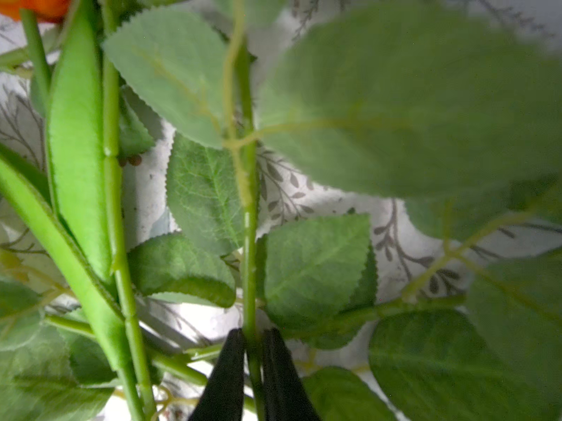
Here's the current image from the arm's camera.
(1) If I drew a straight line from the stem at 250,218 to the surface at 114,373, how long would it be? In cm, please. Leave out the unit.
Solution: 8.1
(2) Camera distance of the stem at 250,218? In cm, please. Leave out the unit.
Solution: 8.7
(3) In this picture, how far from the camera is the surface at 394,337? In cm, please. Leave out the unit.
Solution: 9.8
(4) Depth of the surface at 535,179 from the viewer? In cm, please. Leave out the unit.
Solution: 9.2
(5) Let me know the depth of the surface at 130,78. In cm, please. Leave out the unit.
Solution: 7.5
(6) How far back from the lens is the surface at 114,373? In cm, please. Leave out the unit.
Solution: 9.0
(7) Let me know the depth of the surface at 23,385. In cm, please. Leave out the unit.
Solution: 8.2
